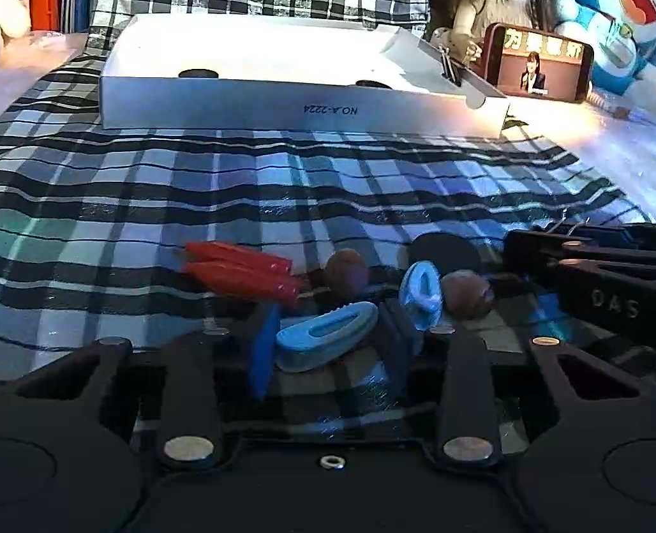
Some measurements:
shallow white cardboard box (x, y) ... (x=296, y=106)
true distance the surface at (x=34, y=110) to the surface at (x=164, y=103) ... 107 mm
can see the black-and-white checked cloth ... yes
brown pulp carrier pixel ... not found
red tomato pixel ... not found
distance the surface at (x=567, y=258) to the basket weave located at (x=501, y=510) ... not in this picture
